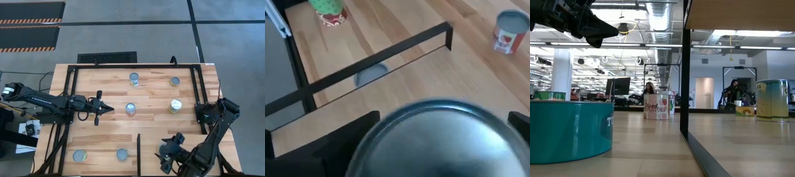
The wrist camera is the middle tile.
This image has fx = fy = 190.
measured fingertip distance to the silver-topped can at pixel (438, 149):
4 cm.
